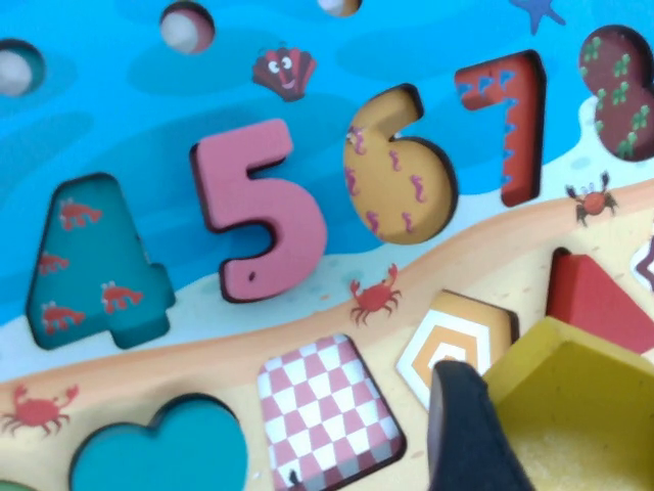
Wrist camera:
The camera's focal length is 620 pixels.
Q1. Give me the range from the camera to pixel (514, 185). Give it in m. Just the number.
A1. 0.169

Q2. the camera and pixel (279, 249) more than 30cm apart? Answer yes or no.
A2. no

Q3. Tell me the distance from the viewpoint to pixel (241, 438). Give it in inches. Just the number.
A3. 5.5

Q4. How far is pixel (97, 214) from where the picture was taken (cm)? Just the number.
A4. 14.0

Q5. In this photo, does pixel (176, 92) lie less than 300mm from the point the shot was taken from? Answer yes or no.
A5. yes

